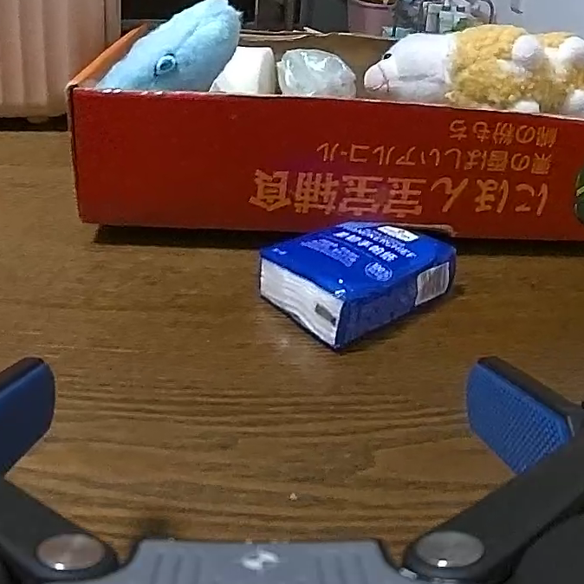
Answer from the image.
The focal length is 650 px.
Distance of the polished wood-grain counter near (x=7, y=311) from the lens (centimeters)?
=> 26.8
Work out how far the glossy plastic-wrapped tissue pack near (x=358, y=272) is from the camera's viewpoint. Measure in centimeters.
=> 26.1
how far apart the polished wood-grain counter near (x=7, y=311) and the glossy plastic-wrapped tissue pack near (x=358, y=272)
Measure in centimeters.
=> 15.3
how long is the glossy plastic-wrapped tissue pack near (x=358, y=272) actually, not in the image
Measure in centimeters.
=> 8.6
